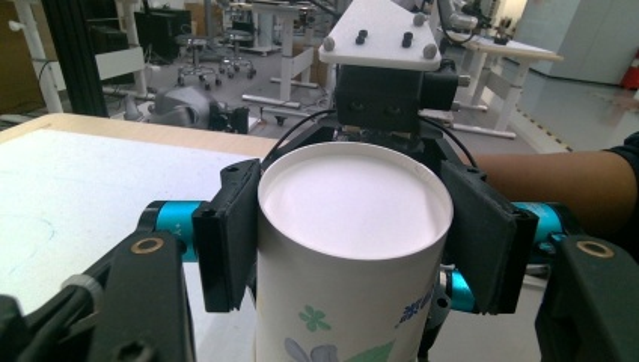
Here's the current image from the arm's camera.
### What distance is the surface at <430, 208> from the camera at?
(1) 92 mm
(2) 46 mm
1

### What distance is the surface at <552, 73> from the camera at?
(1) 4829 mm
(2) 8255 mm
1

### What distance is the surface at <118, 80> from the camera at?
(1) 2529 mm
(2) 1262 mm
1

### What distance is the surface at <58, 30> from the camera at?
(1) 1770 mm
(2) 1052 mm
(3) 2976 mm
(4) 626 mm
2

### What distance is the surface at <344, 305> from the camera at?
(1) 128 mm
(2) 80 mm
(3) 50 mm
2

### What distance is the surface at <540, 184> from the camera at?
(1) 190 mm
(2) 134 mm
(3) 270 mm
3

